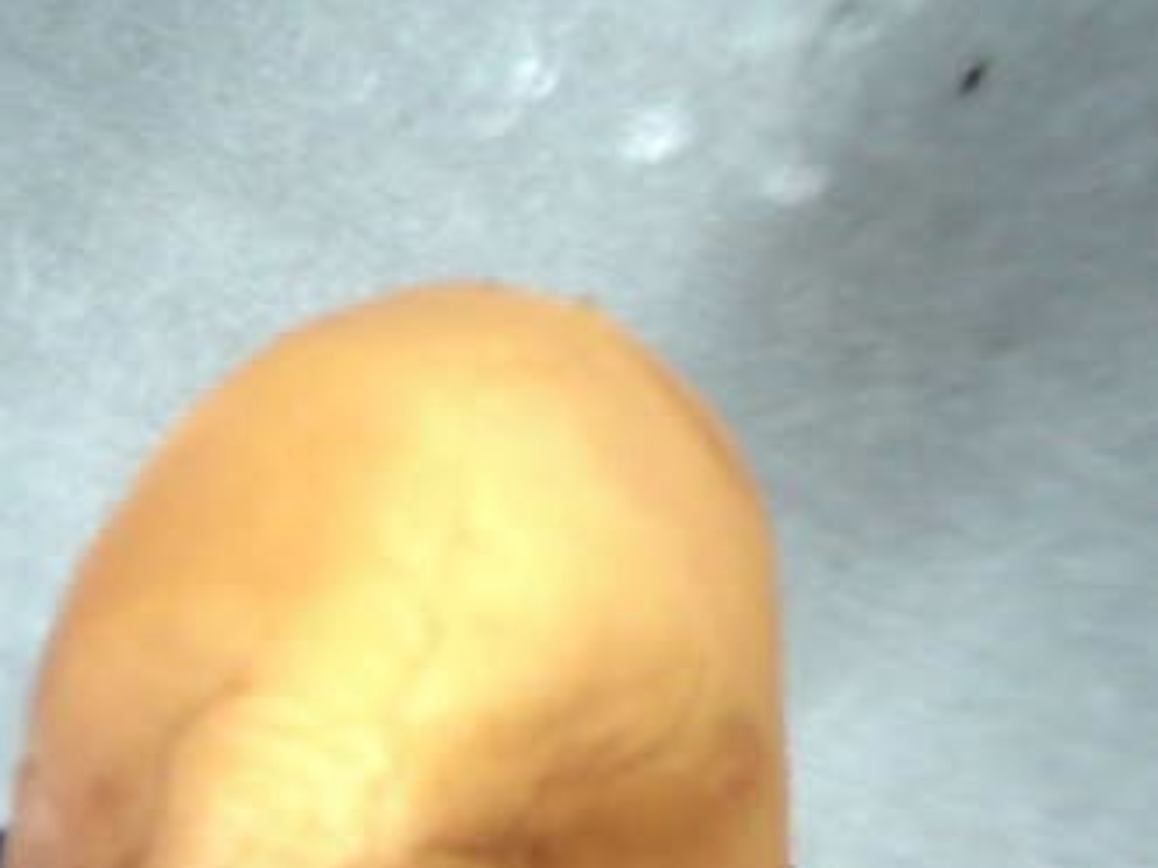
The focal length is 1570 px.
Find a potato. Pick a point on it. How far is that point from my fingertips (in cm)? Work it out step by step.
Where the fingertips would meet: pixel (390, 855), depth ≈ 13.4 cm
Potato: pixel (400, 838), depth ≈ 8.7 cm
Forward = object depth − fingertip depth = 8.7 − 13.4 = -4.7 cm
Right of the fingertips ≈ 0.1 cm
Down from the fingertips ≈ -1.0 cm
Straight-line distance = √(forward² + right² + down²) = √((-4.7)² + 0.1² + (-1.0)²) = 4.8 cm
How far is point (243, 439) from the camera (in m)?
0.10
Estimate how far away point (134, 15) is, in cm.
28.2
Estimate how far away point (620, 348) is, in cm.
10.9
